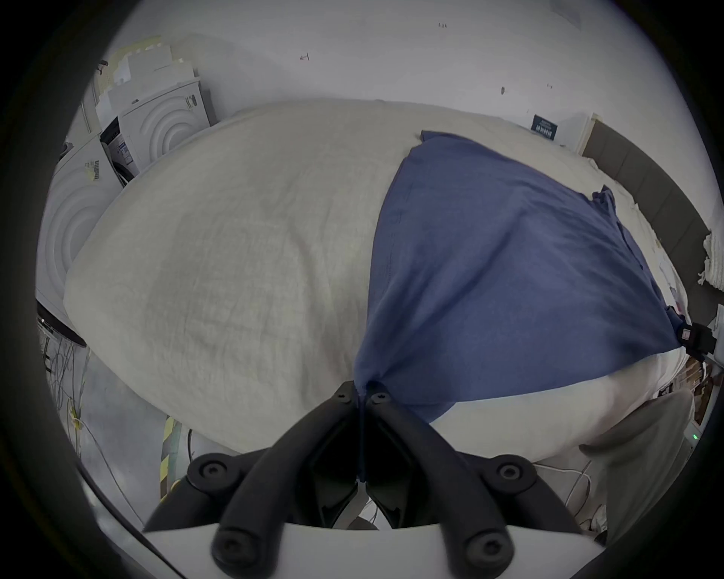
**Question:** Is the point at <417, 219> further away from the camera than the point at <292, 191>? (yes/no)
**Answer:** No.

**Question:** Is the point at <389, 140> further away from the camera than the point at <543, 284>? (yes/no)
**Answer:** Yes.

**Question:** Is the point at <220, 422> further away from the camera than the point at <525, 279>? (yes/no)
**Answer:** No.

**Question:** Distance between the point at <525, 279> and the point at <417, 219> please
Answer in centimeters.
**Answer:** About 12 cm.

